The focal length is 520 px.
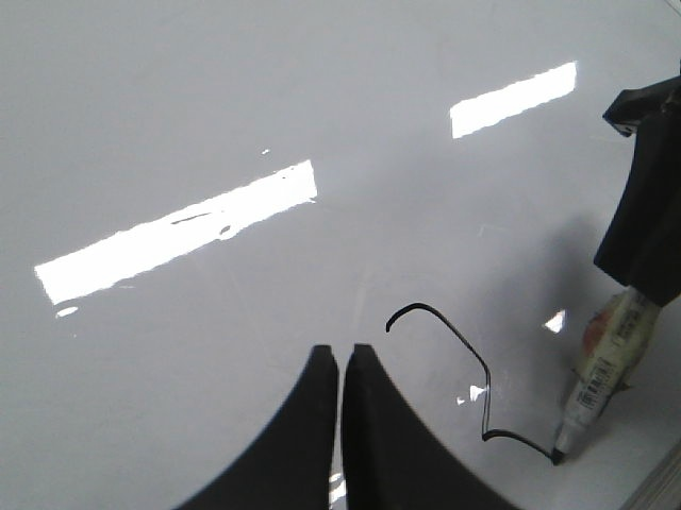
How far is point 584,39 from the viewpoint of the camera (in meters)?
0.453

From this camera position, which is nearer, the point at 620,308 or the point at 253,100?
the point at 620,308

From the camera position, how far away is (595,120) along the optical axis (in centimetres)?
39.8

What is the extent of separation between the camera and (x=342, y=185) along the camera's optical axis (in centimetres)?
28.6

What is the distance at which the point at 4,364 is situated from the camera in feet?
0.643

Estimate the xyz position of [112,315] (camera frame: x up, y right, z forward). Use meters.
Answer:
(-0.033, -0.094, 0.216)

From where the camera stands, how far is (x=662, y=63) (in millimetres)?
477

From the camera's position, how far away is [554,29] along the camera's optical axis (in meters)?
0.445

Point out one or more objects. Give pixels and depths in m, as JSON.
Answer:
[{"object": "board", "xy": [160, 129], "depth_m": 0.268}]

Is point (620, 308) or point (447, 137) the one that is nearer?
point (620, 308)

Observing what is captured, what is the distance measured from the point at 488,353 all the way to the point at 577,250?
0.103 m

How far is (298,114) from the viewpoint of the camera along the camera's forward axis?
303 mm

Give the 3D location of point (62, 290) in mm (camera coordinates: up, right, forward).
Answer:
(-23, -113, 215)

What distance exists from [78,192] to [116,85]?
0.070 m

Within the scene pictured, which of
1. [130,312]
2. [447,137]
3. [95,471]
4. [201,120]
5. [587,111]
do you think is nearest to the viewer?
[95,471]

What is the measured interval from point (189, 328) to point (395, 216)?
12.4 cm

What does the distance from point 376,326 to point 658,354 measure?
0.174 m

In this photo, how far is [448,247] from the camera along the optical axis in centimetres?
28.8
